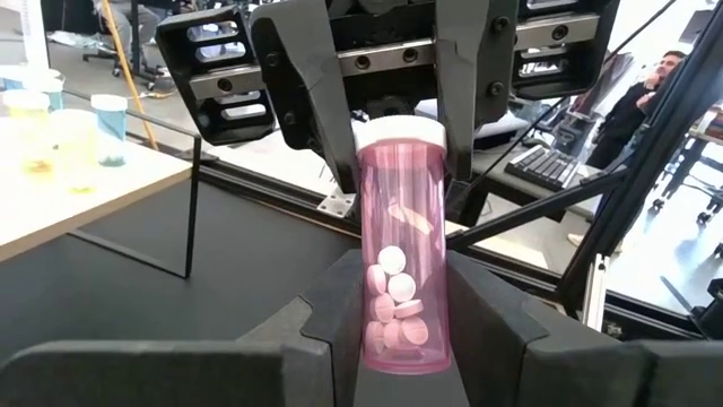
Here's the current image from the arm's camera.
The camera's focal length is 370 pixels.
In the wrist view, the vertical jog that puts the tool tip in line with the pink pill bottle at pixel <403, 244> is 14 mm up.
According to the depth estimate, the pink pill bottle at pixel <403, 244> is 94 mm from the camera.
